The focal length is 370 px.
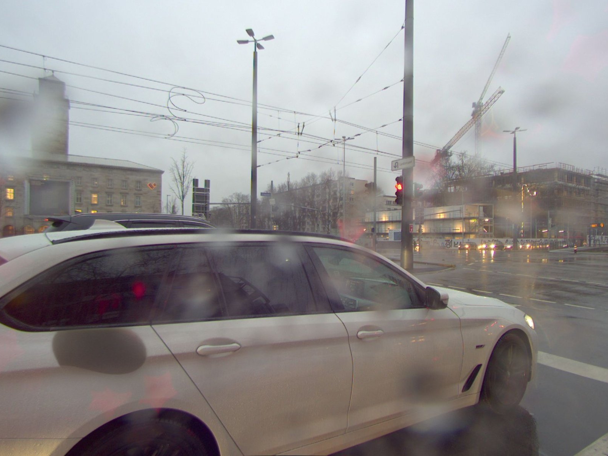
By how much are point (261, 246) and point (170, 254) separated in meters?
0.54

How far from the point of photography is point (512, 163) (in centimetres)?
4771

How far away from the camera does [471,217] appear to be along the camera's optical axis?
77.3 metres

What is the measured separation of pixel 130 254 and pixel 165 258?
175 mm

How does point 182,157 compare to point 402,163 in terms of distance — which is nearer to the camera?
point 402,163

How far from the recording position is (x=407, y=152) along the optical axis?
14.6 m

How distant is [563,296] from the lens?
854cm

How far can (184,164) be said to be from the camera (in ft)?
72.1

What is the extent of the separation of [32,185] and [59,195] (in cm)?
301

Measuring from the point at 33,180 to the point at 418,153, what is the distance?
159 ft

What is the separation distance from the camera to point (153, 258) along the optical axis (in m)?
1.97

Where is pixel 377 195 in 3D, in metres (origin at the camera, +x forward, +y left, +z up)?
(15.38, -2.97, 1.29)

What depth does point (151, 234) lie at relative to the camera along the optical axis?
6.47 feet

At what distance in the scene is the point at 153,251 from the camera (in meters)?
1.96

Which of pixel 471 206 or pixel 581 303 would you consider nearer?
pixel 581 303

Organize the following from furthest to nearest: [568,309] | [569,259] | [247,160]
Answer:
[569,259], [247,160], [568,309]

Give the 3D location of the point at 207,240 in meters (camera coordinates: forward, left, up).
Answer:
(2.09, 0.55, -0.07)

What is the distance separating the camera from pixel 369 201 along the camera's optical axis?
16.0 meters

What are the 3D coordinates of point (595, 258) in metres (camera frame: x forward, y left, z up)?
(21.44, -16.30, -1.67)

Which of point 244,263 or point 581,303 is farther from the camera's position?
point 581,303

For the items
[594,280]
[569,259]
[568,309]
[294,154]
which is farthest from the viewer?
[569,259]

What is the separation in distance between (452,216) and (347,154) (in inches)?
2688

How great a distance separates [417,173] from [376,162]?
169 cm
